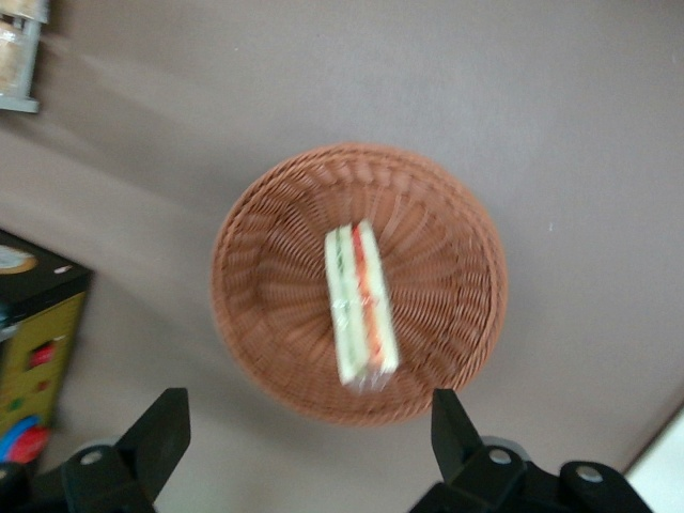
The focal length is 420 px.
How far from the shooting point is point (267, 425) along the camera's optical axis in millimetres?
520

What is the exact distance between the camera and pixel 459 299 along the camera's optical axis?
44.4cm

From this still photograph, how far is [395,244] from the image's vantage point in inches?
17.11

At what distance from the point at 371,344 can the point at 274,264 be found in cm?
15.3

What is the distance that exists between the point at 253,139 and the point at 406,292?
0.228m

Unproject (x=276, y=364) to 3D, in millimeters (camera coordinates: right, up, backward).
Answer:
(-76, -114, -461)

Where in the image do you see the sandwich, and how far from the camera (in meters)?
(360,302), 0.377 meters

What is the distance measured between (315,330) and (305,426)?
0.138m

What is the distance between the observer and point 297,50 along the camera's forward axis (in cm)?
40.5

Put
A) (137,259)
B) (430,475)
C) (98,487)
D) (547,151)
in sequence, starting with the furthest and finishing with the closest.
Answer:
(430,475), (137,259), (547,151), (98,487)

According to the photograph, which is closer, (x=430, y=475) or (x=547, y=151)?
(x=547, y=151)

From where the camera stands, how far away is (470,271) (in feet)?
1.386

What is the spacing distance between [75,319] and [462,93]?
493 mm

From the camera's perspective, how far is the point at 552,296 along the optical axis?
449mm

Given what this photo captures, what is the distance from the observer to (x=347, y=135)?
422 mm

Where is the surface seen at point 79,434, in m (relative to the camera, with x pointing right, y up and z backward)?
(-0.351, -0.228, -0.545)

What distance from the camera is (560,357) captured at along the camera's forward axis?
18.38 inches

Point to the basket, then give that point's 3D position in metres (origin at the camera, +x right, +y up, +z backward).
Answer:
(266,352), at (-0.087, -0.100, -0.460)

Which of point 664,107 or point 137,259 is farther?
point 137,259
